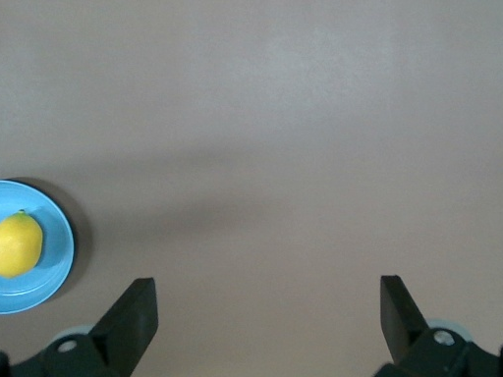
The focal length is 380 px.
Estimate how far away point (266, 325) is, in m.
0.62
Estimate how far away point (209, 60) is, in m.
0.57
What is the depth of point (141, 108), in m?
0.57
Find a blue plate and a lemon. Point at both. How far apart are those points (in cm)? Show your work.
Blue plate: pixel (59, 240), depth: about 56.6 cm
Lemon: pixel (14, 244), depth: about 51.6 cm
Gap across the image: about 3.1 cm
Depth gap = 56.6 - 51.6 = 5.0 cm
Straight-line distance = sqrt(gap across the image^2 + depth gap^2) = sqrt(3.1^2 + 5.0^2) = 5.9 cm
